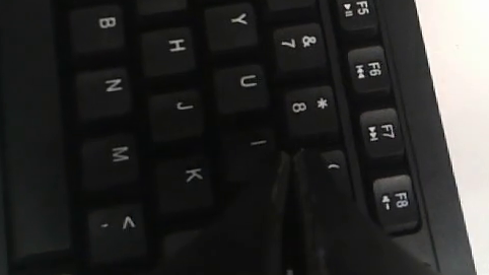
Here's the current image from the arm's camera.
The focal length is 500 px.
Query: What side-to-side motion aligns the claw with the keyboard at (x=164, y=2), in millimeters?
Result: 36 mm left
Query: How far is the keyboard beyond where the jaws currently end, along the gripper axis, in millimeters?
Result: approx. 44 mm
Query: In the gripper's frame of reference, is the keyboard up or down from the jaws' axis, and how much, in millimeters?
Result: 42 mm up
